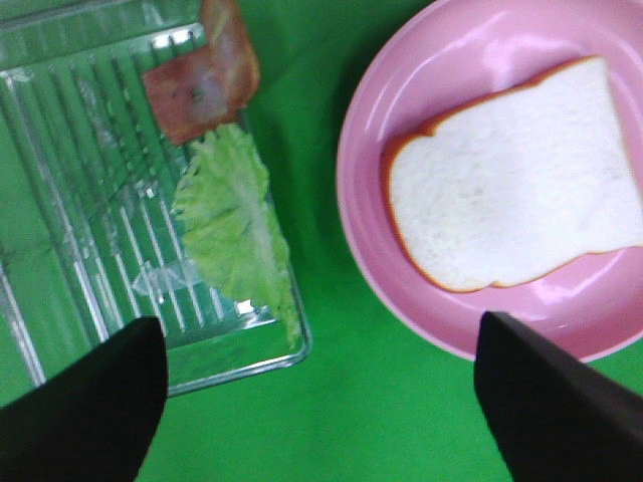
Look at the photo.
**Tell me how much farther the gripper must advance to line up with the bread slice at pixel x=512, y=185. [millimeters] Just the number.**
146

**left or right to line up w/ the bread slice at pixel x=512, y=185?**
right

